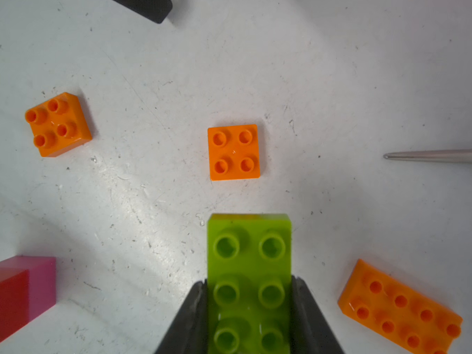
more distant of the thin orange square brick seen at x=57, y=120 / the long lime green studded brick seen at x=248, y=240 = The thin orange square brick
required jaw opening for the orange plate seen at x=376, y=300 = 30 mm
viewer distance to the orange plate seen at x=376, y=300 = 141 mm
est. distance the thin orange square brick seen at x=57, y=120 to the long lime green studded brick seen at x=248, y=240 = 151 mm
